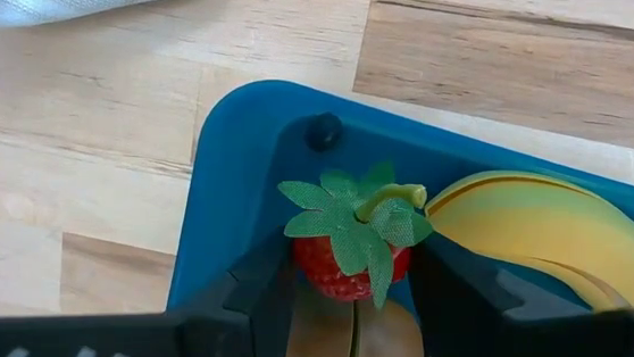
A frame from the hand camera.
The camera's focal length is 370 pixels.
<question>Farther one, the point at (23, 65) or the banana at (541, 226)?</question>
<answer>The point at (23, 65)</answer>
<question>How far back from the lens is the tupperware at (234, 151)?</question>
<answer>0.112 m</answer>
<question>How far away from the viewer does the desk at (85, 96) sit?</question>
<answer>0.158 m</answer>
<question>What's the distance from my viewpoint to the point at (578, 196)?</question>
<answer>0.128 m</answer>
<question>From where the camera stands, is the point at (107, 96) or the point at (273, 316) closer?</question>
<answer>The point at (273, 316)</answer>
<question>How far does the point at (34, 96) lie from the point of view of this shot?</question>
<answer>0.160 m</answer>
<question>What depth does the camera see the point at (268, 306) at?</question>
<answer>0.069 m</answer>
<question>Give the depth of the point at (345, 60) relative to the camera.</question>
<answer>0.149 m</answer>
